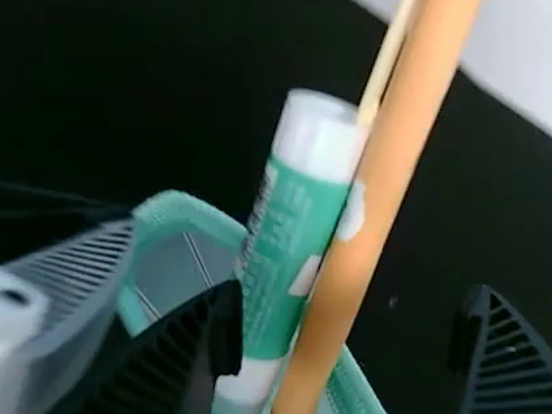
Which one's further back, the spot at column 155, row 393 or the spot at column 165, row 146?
the spot at column 165, row 146
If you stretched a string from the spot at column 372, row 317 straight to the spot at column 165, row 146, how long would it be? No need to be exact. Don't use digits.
twenty-one centimetres
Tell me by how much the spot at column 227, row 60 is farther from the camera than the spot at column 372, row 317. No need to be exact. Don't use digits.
twelve centimetres
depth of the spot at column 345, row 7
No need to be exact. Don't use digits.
fifty-six centimetres
